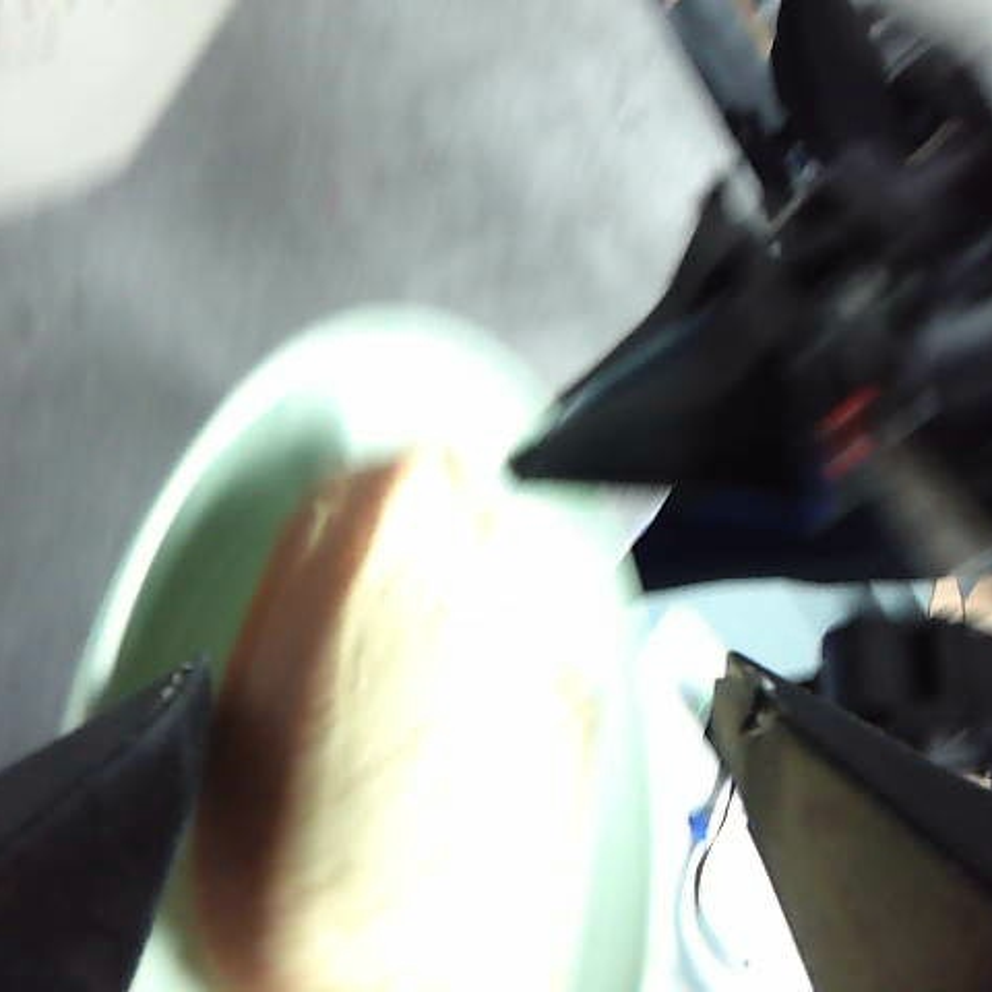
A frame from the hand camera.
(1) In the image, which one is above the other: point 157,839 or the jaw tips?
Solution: the jaw tips
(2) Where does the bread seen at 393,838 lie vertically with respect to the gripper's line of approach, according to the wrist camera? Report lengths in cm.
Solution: 2.5 down
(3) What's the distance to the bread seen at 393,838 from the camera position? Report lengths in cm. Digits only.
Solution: 13.9
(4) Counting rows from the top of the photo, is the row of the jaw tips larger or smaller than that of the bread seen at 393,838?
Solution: smaller
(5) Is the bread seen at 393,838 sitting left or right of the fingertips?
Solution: left
